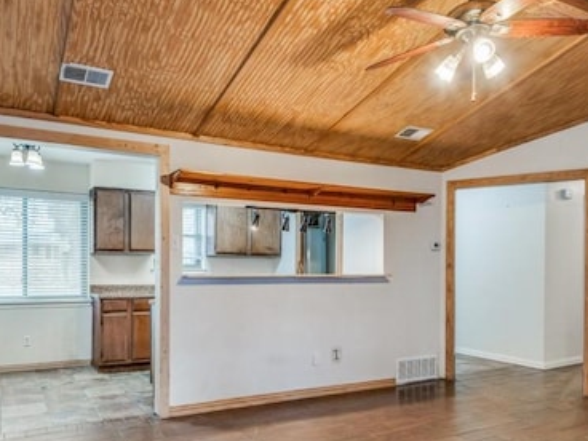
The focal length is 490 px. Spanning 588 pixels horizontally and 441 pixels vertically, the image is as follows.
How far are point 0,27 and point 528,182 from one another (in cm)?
515

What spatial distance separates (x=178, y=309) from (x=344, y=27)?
99.1 inches

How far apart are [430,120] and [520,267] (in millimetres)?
2983

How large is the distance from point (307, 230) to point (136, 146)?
2122 mm

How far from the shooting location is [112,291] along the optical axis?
5769mm

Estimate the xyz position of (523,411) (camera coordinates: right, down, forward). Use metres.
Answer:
(2.04, 1.74, 4.56)

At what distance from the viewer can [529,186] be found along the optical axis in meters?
6.90

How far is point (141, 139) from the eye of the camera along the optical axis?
4.13 meters

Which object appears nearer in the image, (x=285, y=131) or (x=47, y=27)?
(x=47, y=27)

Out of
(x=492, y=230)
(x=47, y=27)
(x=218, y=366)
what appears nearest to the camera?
(x=47, y=27)

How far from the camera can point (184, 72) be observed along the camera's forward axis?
358 cm

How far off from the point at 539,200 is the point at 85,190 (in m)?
5.90

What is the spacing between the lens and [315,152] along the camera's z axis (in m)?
5.11

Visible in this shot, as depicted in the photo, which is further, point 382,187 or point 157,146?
point 382,187

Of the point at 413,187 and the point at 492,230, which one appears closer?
the point at 413,187

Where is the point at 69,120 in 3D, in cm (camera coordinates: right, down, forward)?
(-181, -80, 379)

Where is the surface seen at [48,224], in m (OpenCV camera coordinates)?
(-3.23, 0.05, 6.03)

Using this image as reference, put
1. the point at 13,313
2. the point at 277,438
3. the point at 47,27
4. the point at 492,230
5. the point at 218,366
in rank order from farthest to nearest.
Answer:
the point at 492,230 → the point at 13,313 → the point at 218,366 → the point at 277,438 → the point at 47,27

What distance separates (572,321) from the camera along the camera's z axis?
6.89 m

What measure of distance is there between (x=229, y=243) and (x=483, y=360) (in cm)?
387

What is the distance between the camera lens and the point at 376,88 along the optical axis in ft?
14.0

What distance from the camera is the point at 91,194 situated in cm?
601

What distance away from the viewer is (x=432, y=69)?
13.7 feet
